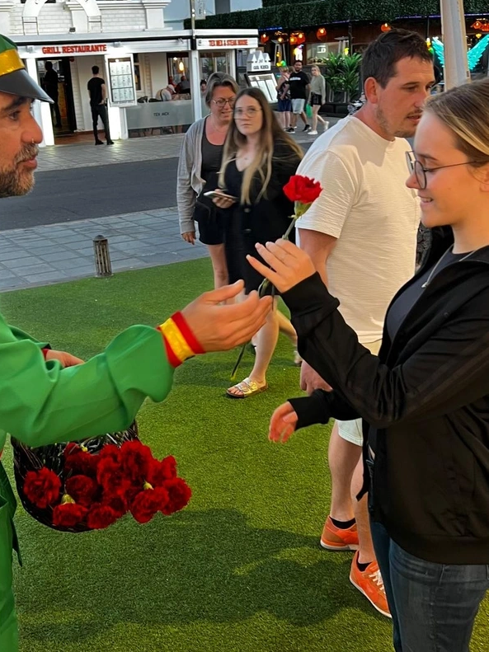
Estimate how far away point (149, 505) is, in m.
1.91
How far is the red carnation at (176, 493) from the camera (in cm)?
193.0
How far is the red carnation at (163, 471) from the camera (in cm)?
196.5
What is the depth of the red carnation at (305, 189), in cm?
205.7
